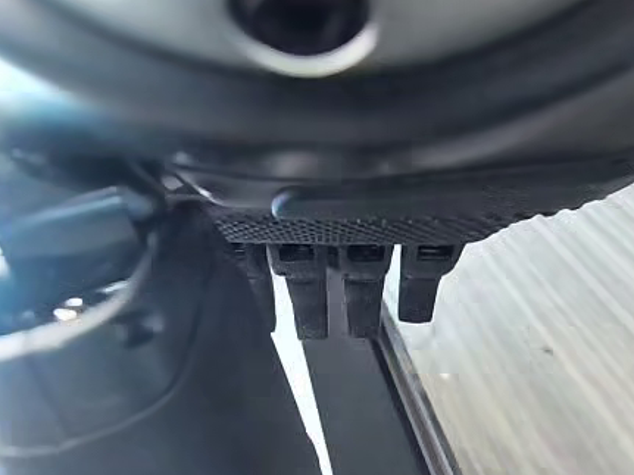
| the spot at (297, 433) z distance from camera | 0.072 m |
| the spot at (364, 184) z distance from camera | 0.062 m |
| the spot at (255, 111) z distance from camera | 0.053 m |
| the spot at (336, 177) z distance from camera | 0.060 m |
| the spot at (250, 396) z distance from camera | 0.063 m |
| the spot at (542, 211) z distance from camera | 0.069 m |
